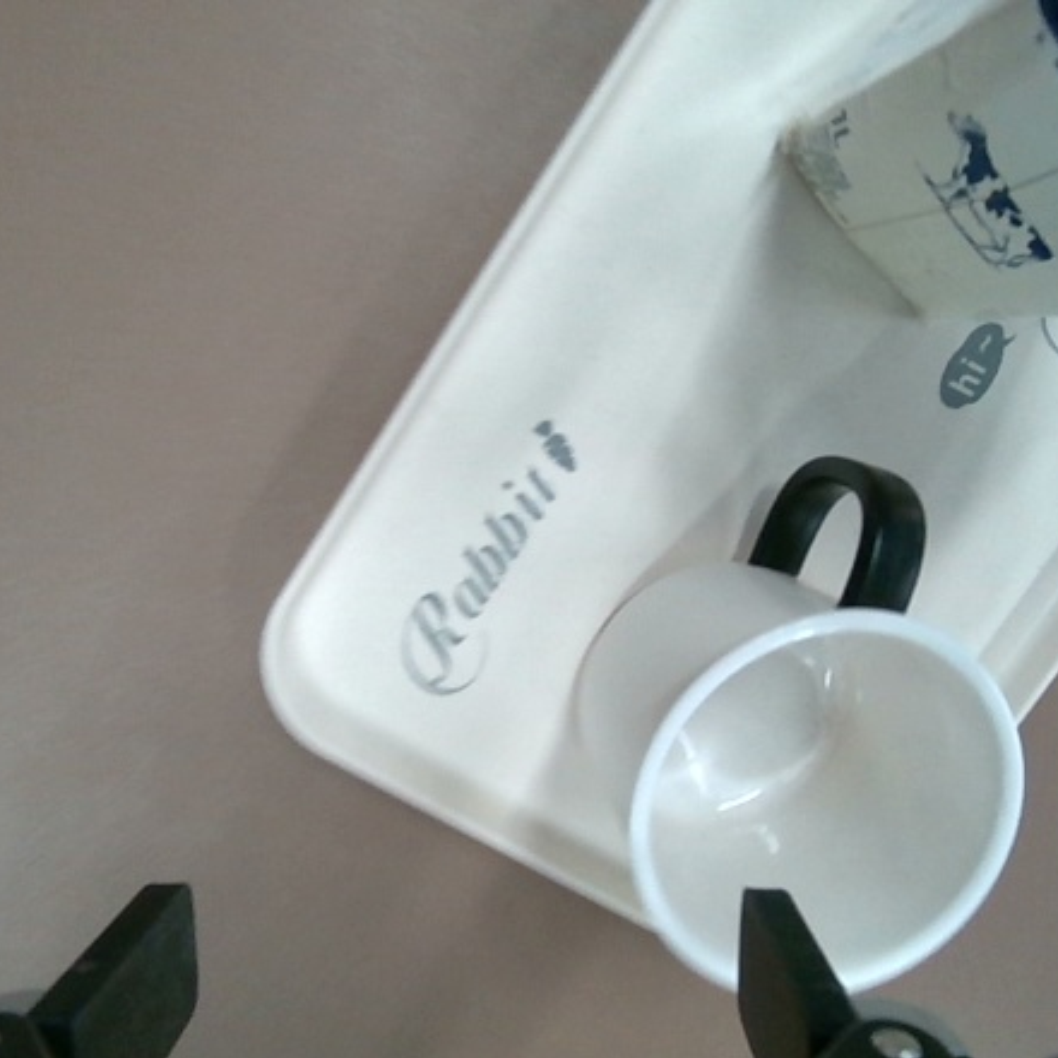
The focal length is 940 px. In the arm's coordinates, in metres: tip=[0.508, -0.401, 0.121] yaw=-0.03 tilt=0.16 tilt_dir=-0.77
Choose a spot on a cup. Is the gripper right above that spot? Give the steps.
Cup: at (787, 739)
Spot straight below the gripper: (441, 713)
Offset right in the picture ≈ 0.112 m
Offset up in the picture ≈ -0.017 m
Picture right, in the arm's axes = (cos(yaw), sin(yaw)) = (cos(-0.03), sin(-0.03)) = (1.000, -0.030)
Picture up, in the arm's axes = (-sin(yaw), cos(yaw)) = (0.030, 1.000)
Move = offset right * picture right + offset up * picture up = 0.112 * (1.000, -0.030) + (-0.017) * (0.030, 1.000) = (0.111, -0.020) m
Target = tip + move = (0.508, -0.401) + (0.111, -0.020) = (0.619, -0.421) m
Distance to move = sqrt(0.111^2 + (-0.020)^2) = 0.113 m
Lined up (within 0.02 m)? 0.113 >= 0.02, so no
